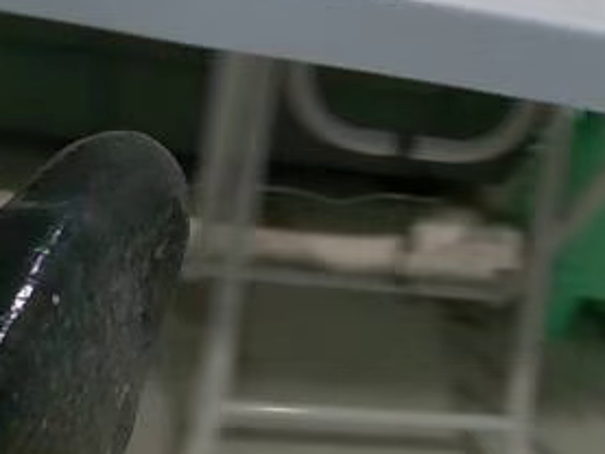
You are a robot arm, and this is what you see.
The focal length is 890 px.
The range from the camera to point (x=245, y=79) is 75.0 centimetres.
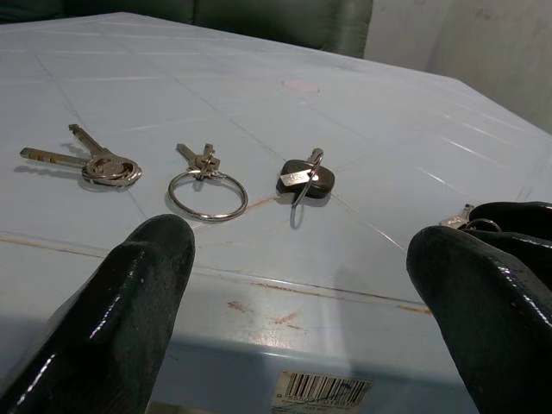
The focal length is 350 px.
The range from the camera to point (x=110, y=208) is 16.8 centimetres.
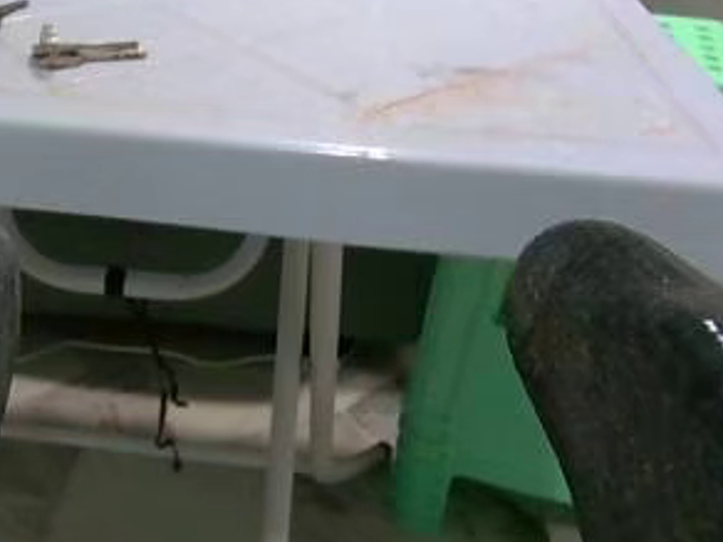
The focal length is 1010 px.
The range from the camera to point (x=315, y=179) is 39.4 centimetres.
